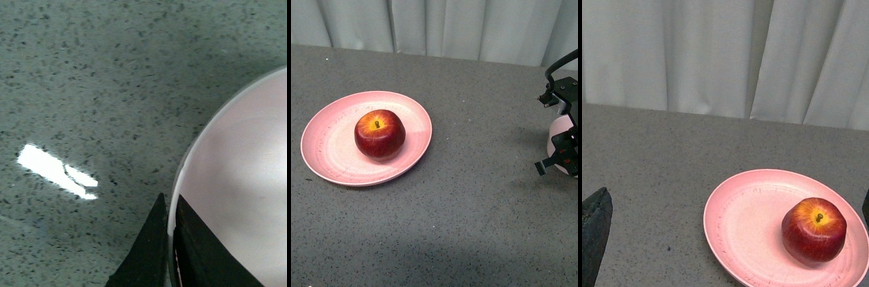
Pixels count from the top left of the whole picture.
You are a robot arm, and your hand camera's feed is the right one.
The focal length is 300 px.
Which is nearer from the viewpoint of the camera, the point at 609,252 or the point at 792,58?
the point at 609,252

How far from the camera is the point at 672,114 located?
0.731 metres

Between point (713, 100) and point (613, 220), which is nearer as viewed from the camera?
point (613, 220)

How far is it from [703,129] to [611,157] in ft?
0.696

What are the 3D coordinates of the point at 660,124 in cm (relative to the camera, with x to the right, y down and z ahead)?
(-14.9, -4.3, 68.4)

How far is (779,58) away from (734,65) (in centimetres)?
9.6

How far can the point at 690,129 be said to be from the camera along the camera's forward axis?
679mm

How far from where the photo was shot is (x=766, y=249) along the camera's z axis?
42.0cm

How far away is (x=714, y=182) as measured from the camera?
0.532m

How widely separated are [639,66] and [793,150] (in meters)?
0.392

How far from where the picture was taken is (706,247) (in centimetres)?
41.5

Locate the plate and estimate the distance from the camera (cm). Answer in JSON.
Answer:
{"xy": [744, 229], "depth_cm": 44.4}

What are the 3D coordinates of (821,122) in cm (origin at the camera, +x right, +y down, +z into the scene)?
(22.4, -4.8, 72.8)

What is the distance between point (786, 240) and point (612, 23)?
55.0 centimetres

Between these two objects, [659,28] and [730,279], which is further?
[659,28]

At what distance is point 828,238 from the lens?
0.365 m

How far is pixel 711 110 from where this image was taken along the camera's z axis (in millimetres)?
733

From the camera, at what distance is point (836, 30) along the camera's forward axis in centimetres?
59.5
